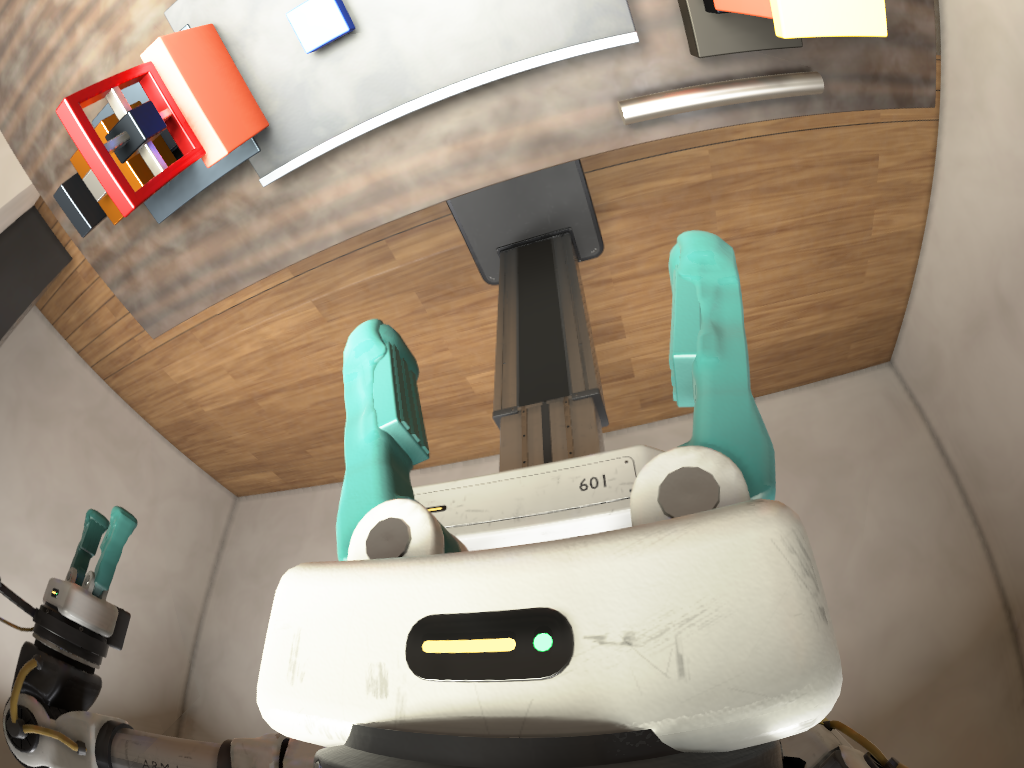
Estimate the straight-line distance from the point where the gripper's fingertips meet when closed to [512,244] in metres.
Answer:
1.301

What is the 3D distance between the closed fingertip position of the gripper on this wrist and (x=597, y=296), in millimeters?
1747

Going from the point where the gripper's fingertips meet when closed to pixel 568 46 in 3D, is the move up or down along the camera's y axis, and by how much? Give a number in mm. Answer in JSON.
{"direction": "up", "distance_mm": 256}

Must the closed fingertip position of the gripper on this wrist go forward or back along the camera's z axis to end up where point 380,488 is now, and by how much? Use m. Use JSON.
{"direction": "back", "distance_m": 0.035}

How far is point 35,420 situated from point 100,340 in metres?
0.645

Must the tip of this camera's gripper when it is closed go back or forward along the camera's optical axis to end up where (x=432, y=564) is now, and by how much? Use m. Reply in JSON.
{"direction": "back", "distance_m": 0.068}

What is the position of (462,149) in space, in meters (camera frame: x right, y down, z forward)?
(-0.048, -0.226, 0.405)

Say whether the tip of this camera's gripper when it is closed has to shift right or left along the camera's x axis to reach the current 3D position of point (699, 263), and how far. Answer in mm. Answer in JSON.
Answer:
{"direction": "right", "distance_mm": 36}

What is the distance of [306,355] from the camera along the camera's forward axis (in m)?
2.040

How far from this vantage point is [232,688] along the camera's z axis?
2016 mm

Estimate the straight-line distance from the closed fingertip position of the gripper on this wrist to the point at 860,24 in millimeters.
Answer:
297

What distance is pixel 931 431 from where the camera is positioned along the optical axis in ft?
5.500

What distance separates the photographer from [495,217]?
1298 millimetres

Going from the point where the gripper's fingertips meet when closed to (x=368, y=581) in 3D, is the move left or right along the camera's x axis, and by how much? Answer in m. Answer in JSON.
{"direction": "left", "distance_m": 0.024}

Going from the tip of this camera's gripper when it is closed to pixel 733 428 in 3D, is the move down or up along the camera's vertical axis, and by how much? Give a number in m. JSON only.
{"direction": "down", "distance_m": 0.028}

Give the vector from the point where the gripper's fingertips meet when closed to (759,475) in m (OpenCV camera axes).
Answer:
(0.032, 0.035, -0.059)

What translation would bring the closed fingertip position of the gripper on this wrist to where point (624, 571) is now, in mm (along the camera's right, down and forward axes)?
(6, 41, -77)

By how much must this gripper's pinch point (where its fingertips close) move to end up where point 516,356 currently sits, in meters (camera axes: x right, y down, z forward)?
(0.005, -0.040, 0.902)

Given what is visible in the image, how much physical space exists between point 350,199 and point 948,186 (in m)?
2.167

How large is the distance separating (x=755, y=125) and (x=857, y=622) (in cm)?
194.8
